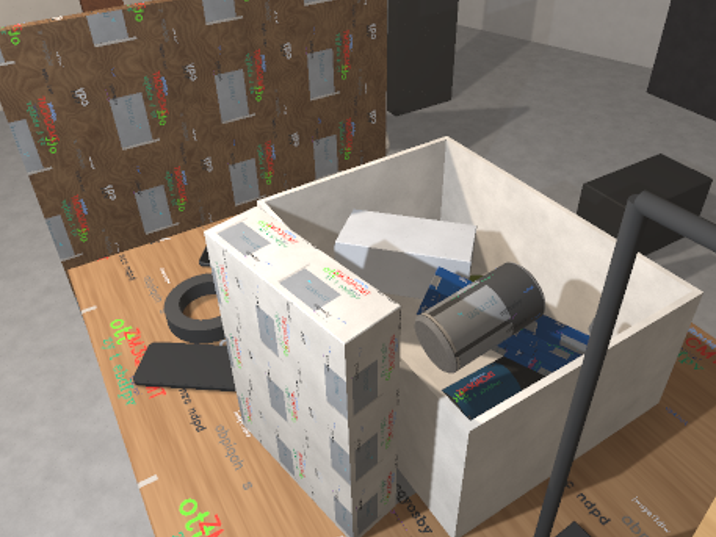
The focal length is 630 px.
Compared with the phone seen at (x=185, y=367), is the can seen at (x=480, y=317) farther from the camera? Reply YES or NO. NO
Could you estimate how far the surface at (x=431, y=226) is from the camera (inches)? 32 inches
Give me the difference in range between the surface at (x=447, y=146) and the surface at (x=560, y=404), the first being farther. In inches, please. 12 inches
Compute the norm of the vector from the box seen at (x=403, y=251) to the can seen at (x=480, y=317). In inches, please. 6 inches
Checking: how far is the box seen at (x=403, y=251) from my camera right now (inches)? 29 inches
